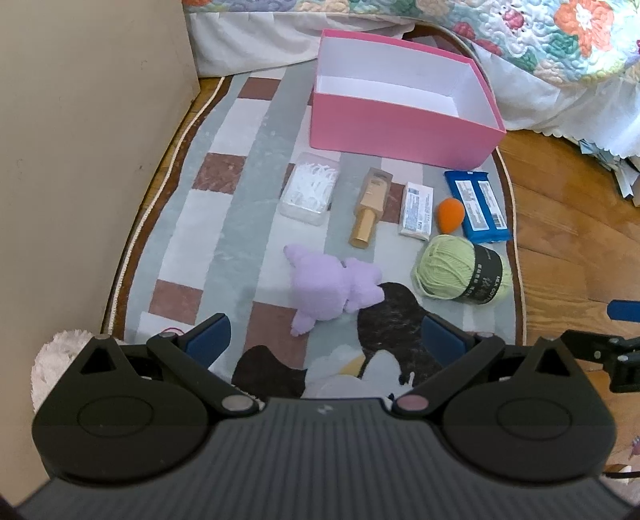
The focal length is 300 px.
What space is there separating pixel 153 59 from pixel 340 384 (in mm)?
476

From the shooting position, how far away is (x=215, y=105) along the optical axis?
0.461 metres

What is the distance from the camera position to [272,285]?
1.144 feet

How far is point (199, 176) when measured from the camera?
1.310ft

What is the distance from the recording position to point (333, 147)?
0.429 m

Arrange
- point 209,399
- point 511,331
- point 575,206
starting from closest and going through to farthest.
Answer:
1. point 209,399
2. point 511,331
3. point 575,206

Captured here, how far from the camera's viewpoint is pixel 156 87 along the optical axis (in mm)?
334

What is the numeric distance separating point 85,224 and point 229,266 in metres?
0.186

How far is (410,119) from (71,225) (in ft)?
1.402

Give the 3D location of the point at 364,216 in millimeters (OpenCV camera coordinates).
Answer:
(52, -38, 370)

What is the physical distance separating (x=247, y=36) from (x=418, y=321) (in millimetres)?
559

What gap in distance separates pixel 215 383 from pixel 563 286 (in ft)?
1.824

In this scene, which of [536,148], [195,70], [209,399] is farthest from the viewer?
[536,148]

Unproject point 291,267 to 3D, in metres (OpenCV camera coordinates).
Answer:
(-0.038, 0.024, 0.361)

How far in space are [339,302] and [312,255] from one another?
0.227 feet

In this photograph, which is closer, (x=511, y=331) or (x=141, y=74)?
(x=141, y=74)

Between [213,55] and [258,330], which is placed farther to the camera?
[213,55]

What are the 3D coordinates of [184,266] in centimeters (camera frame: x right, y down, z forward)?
(-17.3, 2.4, 34.6)

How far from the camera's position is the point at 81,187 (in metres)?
0.237

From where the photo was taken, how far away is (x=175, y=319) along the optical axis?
319 millimetres

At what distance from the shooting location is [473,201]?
0.409 meters

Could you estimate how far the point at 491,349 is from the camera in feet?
0.246

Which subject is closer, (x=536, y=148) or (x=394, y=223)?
(x=394, y=223)
